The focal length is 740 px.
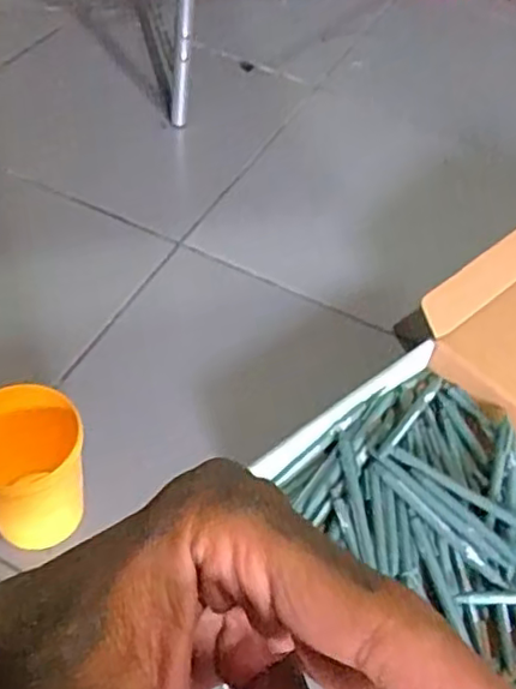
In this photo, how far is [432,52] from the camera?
3.721ft

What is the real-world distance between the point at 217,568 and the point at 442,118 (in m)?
1.006

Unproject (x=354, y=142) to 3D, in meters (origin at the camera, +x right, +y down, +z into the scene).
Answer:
(0.133, -0.278, 1.010)

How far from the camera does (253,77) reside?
104.9cm

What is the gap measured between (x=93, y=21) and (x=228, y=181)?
0.442m

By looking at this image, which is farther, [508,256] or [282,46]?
[282,46]

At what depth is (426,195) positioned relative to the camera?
968 mm

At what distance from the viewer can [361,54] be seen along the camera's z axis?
3.763 ft

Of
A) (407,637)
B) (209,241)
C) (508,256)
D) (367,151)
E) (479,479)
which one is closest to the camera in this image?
(407,637)

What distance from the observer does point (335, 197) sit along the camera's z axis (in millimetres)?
952

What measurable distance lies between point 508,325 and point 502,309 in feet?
0.065

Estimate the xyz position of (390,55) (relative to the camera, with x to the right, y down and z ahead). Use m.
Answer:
(0.205, -0.445, 1.134)

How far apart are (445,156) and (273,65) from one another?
29.7 centimetres

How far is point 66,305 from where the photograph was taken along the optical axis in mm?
765

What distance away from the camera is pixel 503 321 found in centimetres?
72.7

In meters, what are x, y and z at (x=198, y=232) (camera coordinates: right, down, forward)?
(-0.069, -0.131, 0.862)

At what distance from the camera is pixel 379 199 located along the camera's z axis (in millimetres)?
961

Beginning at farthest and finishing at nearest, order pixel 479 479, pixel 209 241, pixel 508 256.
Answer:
1. pixel 209 241
2. pixel 508 256
3. pixel 479 479

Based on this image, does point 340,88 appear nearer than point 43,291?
No

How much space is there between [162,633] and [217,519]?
24 millimetres

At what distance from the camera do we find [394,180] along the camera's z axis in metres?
0.980

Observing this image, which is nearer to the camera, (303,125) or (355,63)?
(303,125)
